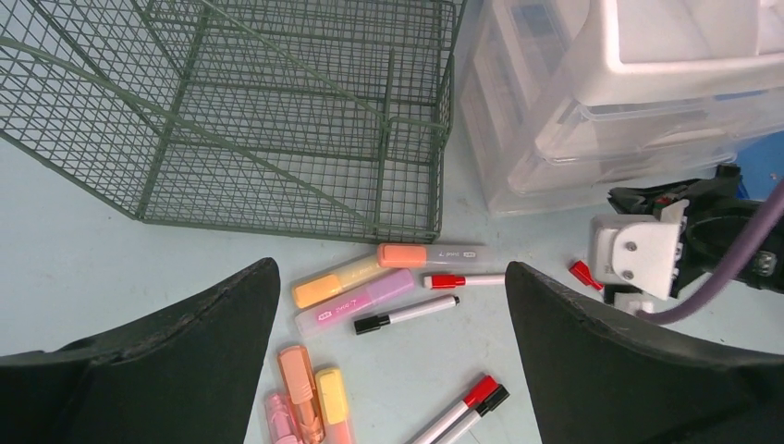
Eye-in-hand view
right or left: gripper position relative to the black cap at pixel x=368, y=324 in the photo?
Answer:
right
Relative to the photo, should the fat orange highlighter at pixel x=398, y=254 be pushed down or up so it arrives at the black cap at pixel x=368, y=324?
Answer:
down
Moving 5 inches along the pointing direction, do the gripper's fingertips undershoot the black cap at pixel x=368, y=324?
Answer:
No.
